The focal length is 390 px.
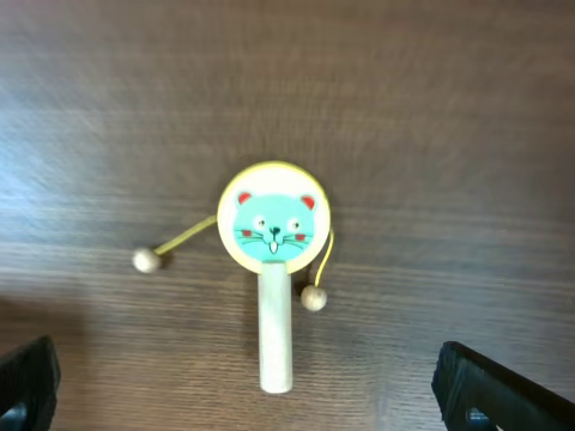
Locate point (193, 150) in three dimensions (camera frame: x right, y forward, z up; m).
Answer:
(-0.045, 0.181, 0.031)

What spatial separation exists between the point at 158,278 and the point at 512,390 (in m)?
0.152

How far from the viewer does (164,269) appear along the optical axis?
18.5cm

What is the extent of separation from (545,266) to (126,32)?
8.96 inches

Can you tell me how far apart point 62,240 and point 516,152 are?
8.69 inches

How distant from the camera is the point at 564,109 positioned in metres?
0.190

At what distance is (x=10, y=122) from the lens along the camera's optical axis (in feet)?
0.574

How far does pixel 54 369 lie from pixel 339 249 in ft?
0.427

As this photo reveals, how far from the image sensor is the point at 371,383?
0.639 ft

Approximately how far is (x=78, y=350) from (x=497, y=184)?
0.718 feet

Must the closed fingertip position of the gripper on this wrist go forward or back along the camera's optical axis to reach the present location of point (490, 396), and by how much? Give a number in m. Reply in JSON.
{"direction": "back", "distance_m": 0.017}

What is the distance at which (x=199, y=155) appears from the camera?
182 millimetres

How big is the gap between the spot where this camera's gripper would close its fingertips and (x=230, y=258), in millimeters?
95

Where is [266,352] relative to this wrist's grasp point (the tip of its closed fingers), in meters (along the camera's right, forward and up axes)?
(-0.001, 0.080, -0.027)

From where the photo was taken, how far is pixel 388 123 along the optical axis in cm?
18.6

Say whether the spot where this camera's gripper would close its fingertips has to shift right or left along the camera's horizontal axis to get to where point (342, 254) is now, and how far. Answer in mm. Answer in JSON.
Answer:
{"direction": "right", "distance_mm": 34}

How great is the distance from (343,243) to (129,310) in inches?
4.29

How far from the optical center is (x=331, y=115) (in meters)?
0.184

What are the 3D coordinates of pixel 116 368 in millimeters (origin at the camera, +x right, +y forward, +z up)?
(-85, 187, -76)

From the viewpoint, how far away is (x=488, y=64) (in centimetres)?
18.7

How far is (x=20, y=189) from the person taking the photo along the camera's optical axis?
6.99 inches

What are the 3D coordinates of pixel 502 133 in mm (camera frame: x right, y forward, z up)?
(100, 189, 38)
